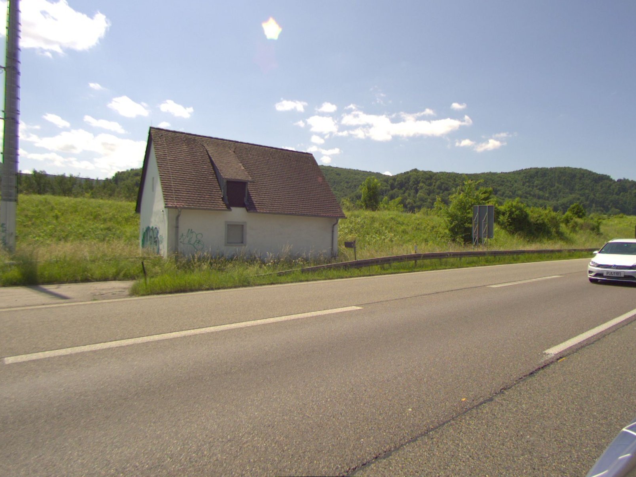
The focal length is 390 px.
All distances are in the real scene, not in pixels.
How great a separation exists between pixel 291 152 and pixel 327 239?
621 centimetres

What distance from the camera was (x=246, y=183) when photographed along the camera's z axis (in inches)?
809

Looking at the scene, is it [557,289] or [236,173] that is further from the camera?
[236,173]

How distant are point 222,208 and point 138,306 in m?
11.2

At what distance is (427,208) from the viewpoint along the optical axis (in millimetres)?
40662

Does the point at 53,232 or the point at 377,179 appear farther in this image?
the point at 377,179

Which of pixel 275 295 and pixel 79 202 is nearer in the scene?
pixel 275 295

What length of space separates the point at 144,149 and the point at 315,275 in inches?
530

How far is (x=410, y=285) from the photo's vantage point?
12.1 metres

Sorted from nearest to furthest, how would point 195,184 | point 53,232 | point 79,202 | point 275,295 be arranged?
point 275,295
point 195,184
point 53,232
point 79,202

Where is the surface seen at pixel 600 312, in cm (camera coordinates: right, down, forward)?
(563, 142, 789)

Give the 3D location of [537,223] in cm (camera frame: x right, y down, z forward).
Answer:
(2273, -149, 4090)

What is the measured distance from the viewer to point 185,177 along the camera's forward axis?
64.3 feet

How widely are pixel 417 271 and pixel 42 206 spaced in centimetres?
2385

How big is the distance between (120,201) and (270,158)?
13283 millimetres

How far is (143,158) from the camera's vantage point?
2204cm

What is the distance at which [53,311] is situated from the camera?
7.98 m

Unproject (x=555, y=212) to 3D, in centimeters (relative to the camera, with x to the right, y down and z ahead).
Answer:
(2610, -281, 4337)

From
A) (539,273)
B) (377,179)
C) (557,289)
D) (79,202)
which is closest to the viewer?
(557,289)

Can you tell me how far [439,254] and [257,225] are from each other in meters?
9.48

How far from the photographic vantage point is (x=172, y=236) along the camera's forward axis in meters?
18.5

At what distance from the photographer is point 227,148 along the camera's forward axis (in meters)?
22.6

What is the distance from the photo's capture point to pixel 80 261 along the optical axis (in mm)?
14680
